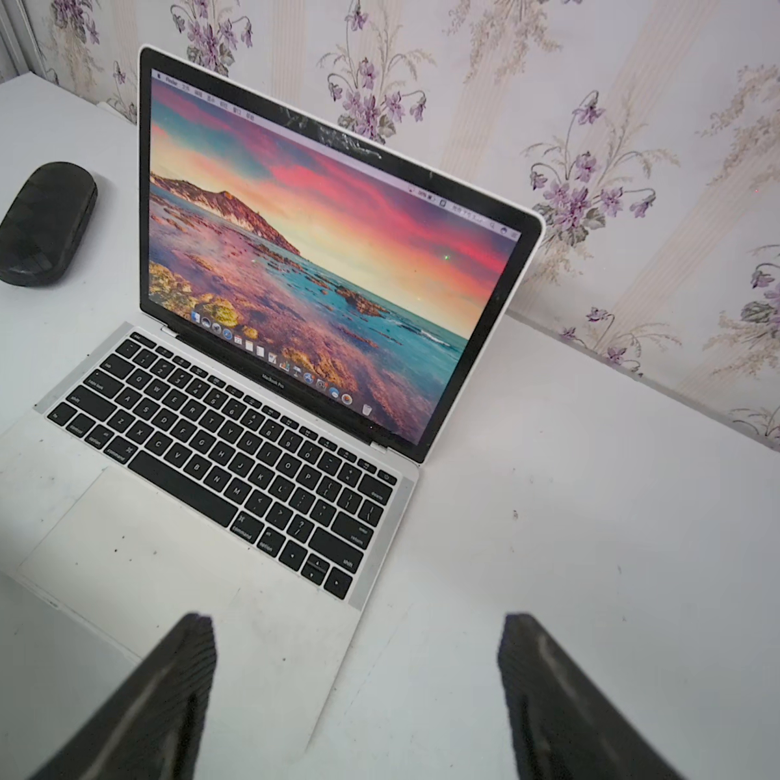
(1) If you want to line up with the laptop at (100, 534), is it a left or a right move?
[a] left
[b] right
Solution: [a]
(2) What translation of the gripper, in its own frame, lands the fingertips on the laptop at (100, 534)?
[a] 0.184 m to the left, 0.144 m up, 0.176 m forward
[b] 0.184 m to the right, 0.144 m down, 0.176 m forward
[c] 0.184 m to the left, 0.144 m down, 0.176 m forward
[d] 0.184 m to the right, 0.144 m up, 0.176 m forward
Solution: [c]
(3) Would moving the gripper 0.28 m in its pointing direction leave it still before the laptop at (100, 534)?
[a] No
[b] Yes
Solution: [a]
